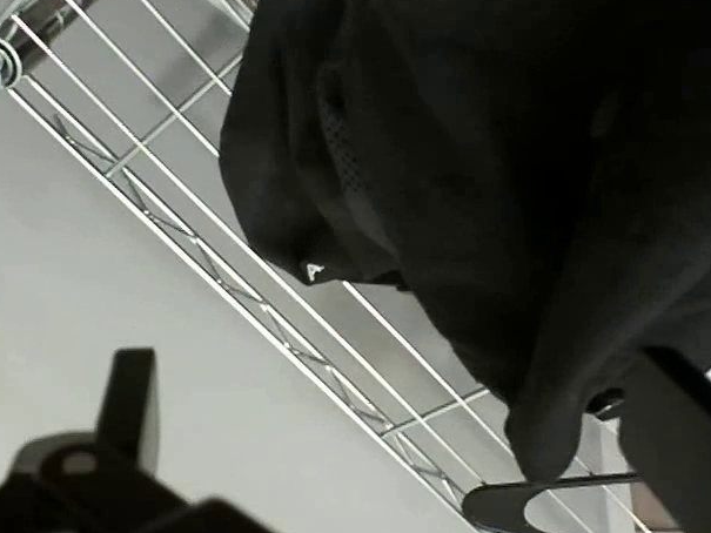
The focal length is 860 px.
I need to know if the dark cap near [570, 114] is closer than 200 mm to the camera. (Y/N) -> N.
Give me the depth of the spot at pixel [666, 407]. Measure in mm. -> 153
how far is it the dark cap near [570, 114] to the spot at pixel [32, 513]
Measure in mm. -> 201
